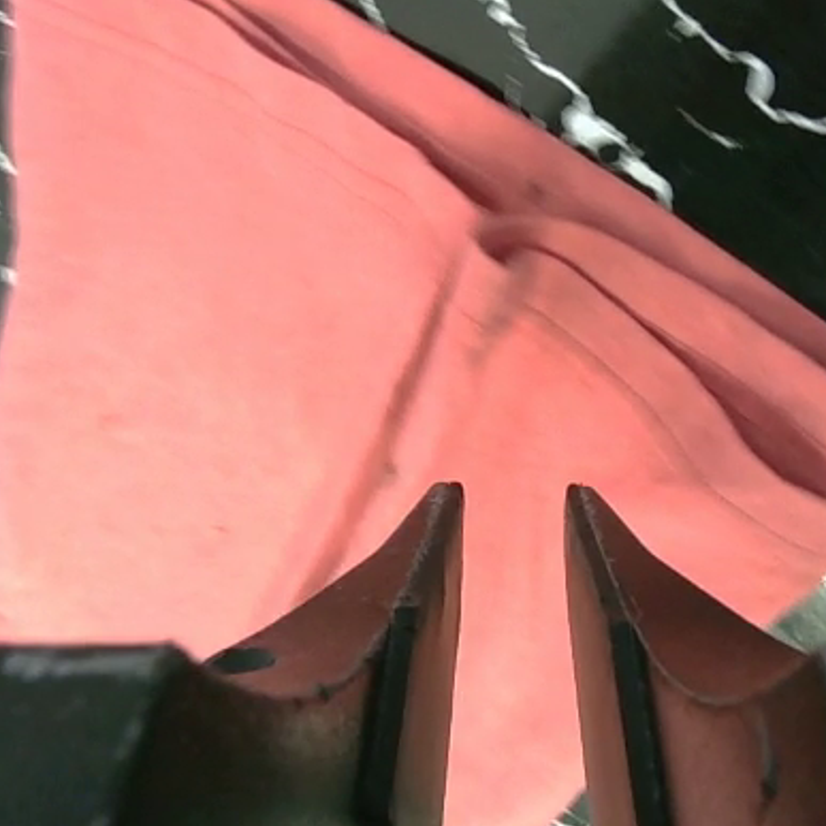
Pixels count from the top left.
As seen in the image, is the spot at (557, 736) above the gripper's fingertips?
no
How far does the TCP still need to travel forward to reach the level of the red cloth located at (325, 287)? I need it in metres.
approx. 0.08m
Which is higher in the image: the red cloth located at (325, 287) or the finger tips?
the red cloth located at (325, 287)
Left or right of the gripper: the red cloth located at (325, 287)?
left
